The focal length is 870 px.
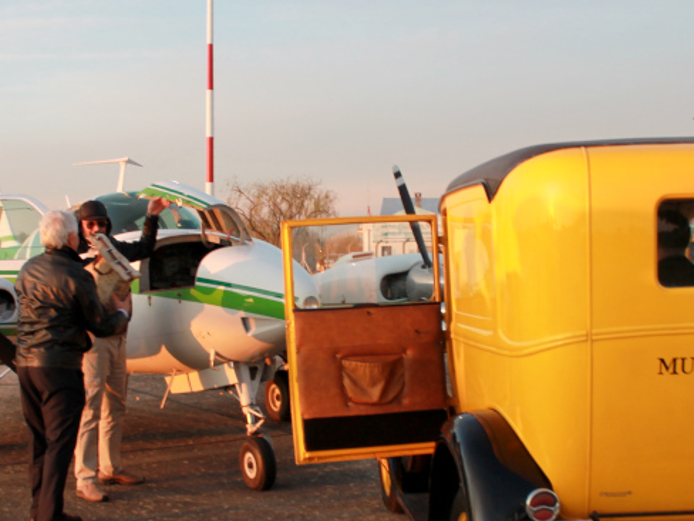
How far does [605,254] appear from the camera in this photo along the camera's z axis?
3131mm

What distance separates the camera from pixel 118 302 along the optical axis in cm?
666

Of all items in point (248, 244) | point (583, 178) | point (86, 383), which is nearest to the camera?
point (583, 178)

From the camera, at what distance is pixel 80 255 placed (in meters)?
6.40

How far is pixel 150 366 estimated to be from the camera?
7.86 m

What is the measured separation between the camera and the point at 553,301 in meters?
3.17

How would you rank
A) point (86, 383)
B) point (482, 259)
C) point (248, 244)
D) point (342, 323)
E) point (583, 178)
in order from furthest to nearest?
point (248, 244), point (86, 383), point (342, 323), point (482, 259), point (583, 178)

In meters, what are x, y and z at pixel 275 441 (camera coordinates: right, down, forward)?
(-0.73, 1.85, 8.77)

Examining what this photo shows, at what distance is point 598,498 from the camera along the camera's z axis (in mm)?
3227

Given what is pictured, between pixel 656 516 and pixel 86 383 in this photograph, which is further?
pixel 86 383

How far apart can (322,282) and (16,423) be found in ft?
14.8

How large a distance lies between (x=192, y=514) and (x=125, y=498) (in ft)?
2.37

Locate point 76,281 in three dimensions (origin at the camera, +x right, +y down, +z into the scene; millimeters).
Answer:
(-1705, 131, 5415)

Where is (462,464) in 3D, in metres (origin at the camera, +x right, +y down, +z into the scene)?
(0.45, 0.80, 3.38)

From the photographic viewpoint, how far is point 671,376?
10.4 feet

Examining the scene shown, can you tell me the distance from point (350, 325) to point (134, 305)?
3.46 meters

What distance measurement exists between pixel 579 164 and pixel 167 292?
5.14m

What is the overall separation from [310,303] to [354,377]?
144 cm

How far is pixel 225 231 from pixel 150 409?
3935mm

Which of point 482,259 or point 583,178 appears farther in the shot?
point 482,259

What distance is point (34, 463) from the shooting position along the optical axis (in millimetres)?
5540

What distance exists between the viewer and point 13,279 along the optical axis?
8.68 meters

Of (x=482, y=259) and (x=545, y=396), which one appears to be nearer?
(x=545, y=396)
